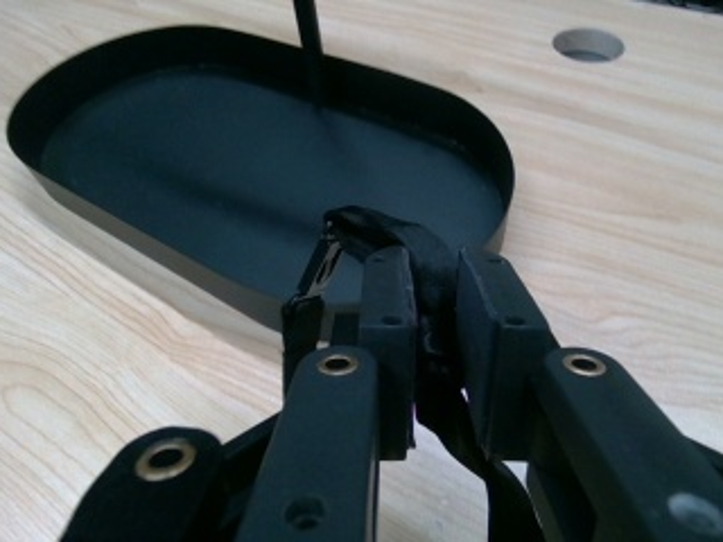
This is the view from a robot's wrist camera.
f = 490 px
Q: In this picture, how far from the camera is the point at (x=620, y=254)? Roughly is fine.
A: ~22 cm
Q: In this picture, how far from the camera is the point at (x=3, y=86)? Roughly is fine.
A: ~37 cm
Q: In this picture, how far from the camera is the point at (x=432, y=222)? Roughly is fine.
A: ~24 cm
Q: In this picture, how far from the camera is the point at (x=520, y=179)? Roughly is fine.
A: ~26 cm
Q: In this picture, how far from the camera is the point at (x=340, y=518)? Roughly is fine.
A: ~5 cm
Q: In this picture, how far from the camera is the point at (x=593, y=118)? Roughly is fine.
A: ~29 cm
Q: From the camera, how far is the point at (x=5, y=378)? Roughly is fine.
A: ~21 cm
